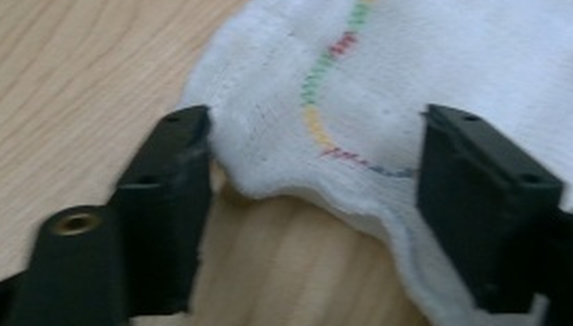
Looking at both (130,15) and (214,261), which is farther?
(130,15)

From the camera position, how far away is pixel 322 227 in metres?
0.109

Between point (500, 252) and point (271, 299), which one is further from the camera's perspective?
point (271, 299)

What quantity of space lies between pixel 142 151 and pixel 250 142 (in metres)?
0.028

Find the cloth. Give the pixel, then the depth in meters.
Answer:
(523,28), 0.107 meters

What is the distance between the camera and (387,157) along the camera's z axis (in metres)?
0.100

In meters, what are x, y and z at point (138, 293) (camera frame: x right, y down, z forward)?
(-0.024, 0.021, 0.074)

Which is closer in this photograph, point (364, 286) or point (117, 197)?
point (117, 197)

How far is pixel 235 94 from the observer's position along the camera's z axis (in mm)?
106

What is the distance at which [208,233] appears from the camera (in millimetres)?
109

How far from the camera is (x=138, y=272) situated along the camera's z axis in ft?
0.243

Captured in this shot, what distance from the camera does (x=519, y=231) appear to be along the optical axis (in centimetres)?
7.1

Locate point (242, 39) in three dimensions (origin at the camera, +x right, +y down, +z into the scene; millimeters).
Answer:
(-11, -31, 114)

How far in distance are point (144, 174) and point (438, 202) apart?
55 mm

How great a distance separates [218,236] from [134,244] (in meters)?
0.037

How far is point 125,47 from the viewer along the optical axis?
12.8 centimetres

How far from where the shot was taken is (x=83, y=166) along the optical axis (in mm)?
114
